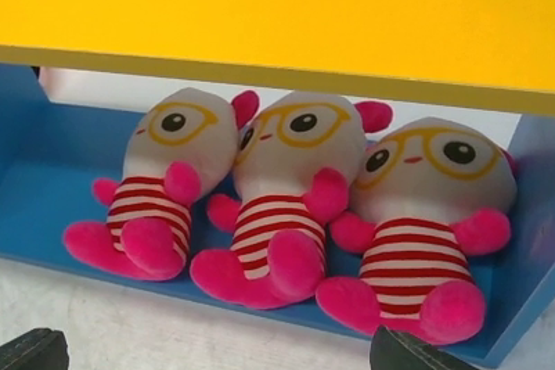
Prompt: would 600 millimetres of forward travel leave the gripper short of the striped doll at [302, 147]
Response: no

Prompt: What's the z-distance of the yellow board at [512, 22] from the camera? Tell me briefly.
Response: Maybe 211 millimetres.

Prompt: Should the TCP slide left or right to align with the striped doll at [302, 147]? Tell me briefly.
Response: Right!

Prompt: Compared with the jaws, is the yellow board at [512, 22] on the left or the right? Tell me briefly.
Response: For the yellow board at [512, 22], it's right.

